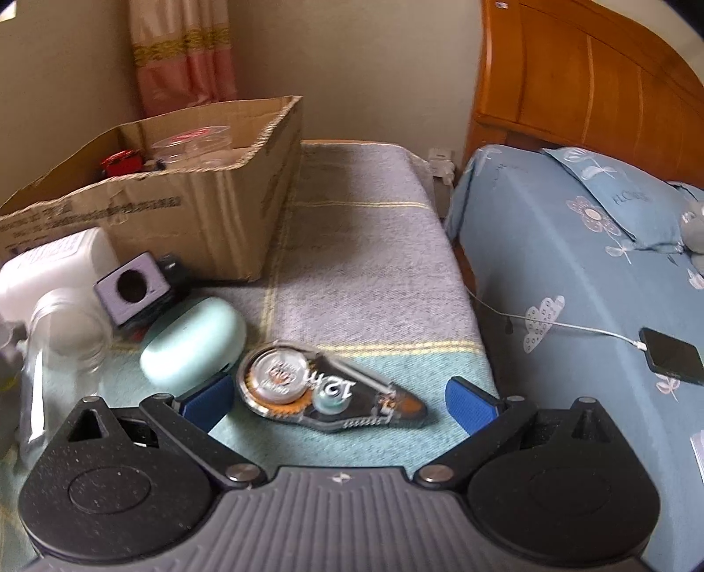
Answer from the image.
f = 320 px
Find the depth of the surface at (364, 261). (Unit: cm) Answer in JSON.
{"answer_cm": 21.7}
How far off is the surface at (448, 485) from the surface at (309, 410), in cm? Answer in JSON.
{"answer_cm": 8.7}
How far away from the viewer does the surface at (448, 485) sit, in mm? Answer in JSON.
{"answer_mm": 53}
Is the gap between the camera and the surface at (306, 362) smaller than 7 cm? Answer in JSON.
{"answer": false}
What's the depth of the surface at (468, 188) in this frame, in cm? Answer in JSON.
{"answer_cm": 83.5}
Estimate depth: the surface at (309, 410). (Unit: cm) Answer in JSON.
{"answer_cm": 13.3}
